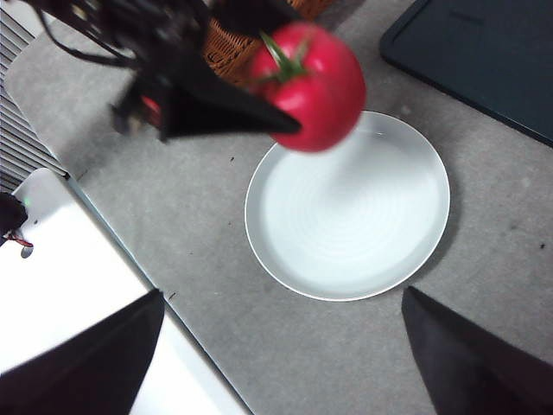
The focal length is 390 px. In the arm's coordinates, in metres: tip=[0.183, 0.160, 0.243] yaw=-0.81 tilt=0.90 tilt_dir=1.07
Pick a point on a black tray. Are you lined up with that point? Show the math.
Black tray: pixel (485, 52)
Where the gripper would land, going straight down: (381, 365)
Offset right in the picture ≈ 0.128 m
Offset up in the picture ≈ 0.275 m
Picture right, in the arm's axes = (cos(yaw), sin(yaw)) = (cos(-0.81), sin(-0.81)) = (0.689, -0.724)
Picture up, in the arm's axes = (-sin(yaw), cos(yaw)) = (0.724, 0.689)
Move = offset right · picture right + offset up · picture up = 0.128 · (0.689, -0.724) + 0.275 · (0.724, 0.689) = (0.287, 0.097) m
New position = tip + move = (0.183, 0.160) + (0.287, 0.097) = (0.470, 0.257) m
Length of the move = √(0.287² + 0.097²) = 0.303 m
Lined up (within 0.02 m)? 0.303 ≥ 0.02, so no
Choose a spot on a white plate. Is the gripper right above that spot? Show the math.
White plate: pixel (344, 220)
Where the gripper would land, going straight down: (381, 365)
Offset right in the picture ≈ -0.020 m
Offset up in the picture ≈ 0.124 m
Picture right, in the arm's axes = (cos(yaw), sin(yaw)) = (cos(-0.81), sin(-0.81)) = (0.689, -0.724)
Picture up, in the arm's axes = (-sin(yaw), cos(yaw)) = (0.724, 0.689)
Move = offset right · picture right + offset up · picture up = -0.020 · (0.689, -0.724) + 0.124 · (0.724, 0.689) = (0.076, 0.100) m
New position = tip + move = (0.183, 0.160) + (0.076, 0.100) = (0.259, 0.260) m
Length of the move = √(0.076² + 0.100²) = 0.126 m
Lined up (within 0.02 m)? 0.126 ≥ 0.02, so no
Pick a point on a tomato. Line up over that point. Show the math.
Tomato: pixel (317, 86)
Where the gripper would land, going straight down: (381, 365)
Offset right in the picture ≈ 0.001 m
Offset up in the picture ≈ 0.130 m
Picture right, in the arm's axes = (cos(yaw), sin(yaw)) = (cos(-0.81), sin(-0.81)) = (0.689, -0.724)
Picture up, in the arm's axes = (-sin(yaw), cos(yaw)) = (0.724, 0.689)
Move = offset right · picture right + offset up · picture up = 0.001 · (0.689, -0.724) + 0.130 · (0.724, 0.689) = (0.095, 0.089) m
New position = tip + move = (0.183, 0.160) + (0.095, 0.089) = (0.278, 0.249) m
Length of the move = √(0.095² + 0.089²) = 0.130 m
Lined up before moving (within 0.02 m)? 0.130 ≥ 0.02, so no
